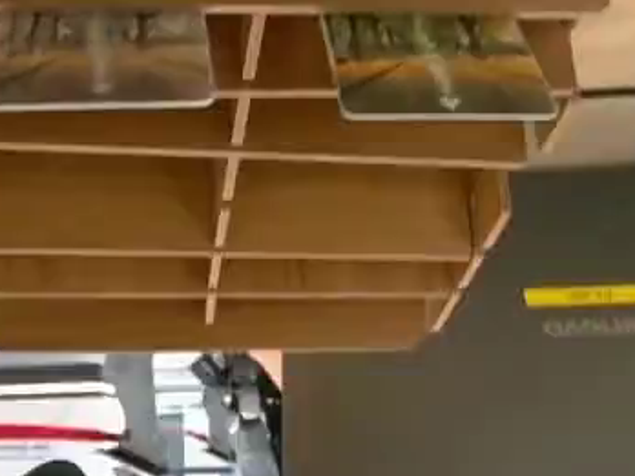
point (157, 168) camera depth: 12.3 in
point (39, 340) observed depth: 12.7 in
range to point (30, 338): 12.6 in
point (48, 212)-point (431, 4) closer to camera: Point (431, 4)
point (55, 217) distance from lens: 11.5 in
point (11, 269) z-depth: 11.9 in
